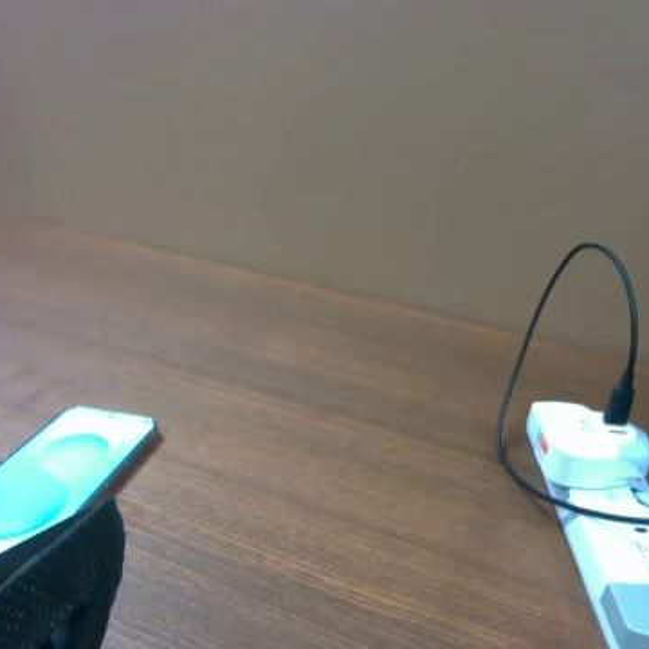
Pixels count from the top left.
**If the aim is to nudge the white power strip so it ends up further from the phone, should the gripper contact the white power strip on its left or right side from the camera's perspective?**
Left

**If the photo were rotated 180 degrees, which side of the white power strip would the phone be on, left or right?**
Right

